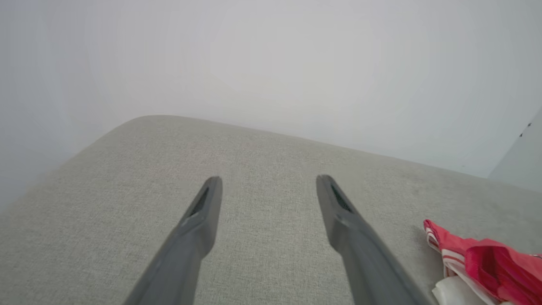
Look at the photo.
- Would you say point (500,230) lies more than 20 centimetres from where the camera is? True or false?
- True.
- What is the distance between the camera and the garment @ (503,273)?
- 19.7 centimetres.
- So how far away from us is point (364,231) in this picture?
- 7.5 centimetres.
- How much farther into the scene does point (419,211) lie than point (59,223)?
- 7.8 centimetres.
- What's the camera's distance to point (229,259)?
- 23.3 centimetres.
